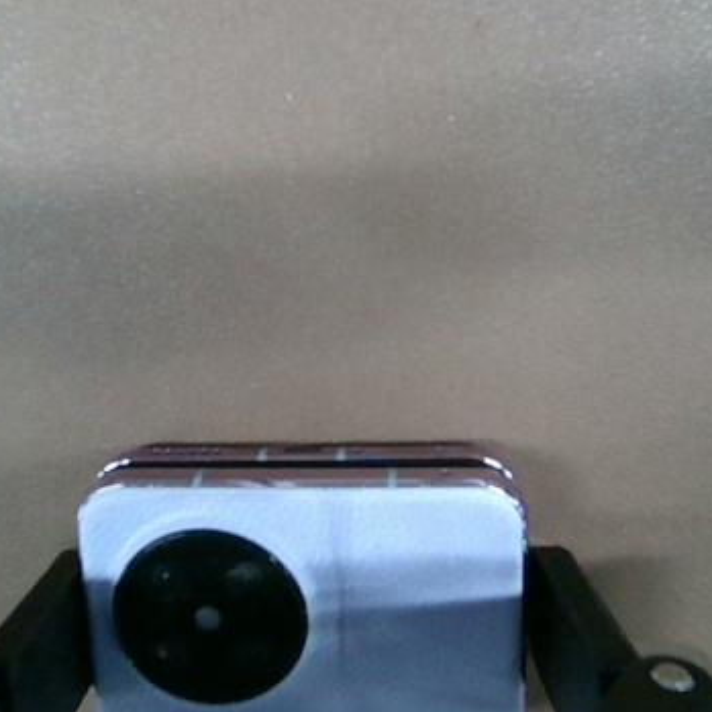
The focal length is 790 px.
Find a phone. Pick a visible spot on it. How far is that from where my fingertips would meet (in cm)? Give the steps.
Where the fingertips would meet: pixel (318, 566), depth ≈ 16.4 cm
Phone: pixel (304, 602), depth ≈ 12.7 cm
Forward = object depth − fingertip depth = 12.7 − 16.4 = -3.7 cm
Right of the fingertips ≈ 0.0 cm
Down from the fingertips ≈ -0.8 cm
Total distance = √(forward² + right² + down²) = √((-3.7)² + 0.0² + (-0.8)²) = 3.8 cm
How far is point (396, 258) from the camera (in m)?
0.131
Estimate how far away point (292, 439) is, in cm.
13.8
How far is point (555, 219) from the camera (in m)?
0.128
